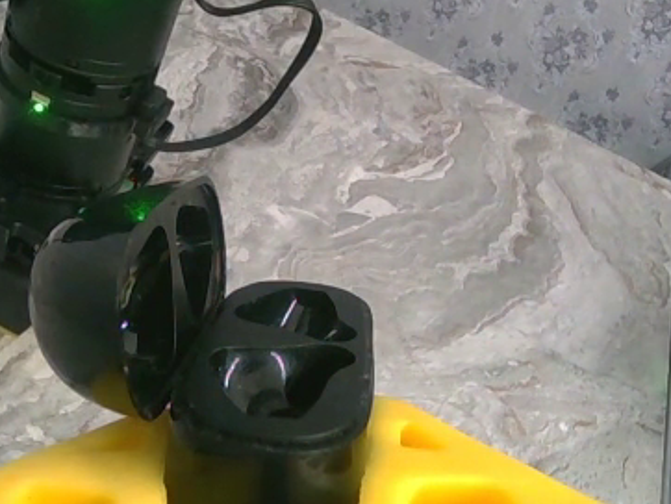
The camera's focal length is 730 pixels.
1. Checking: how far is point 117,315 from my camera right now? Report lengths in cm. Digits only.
6.4
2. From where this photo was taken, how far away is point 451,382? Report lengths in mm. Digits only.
405
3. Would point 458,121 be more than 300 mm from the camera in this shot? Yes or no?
yes
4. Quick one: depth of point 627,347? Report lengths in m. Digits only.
0.475
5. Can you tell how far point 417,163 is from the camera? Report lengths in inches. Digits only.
21.1
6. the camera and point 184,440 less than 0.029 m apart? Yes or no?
no
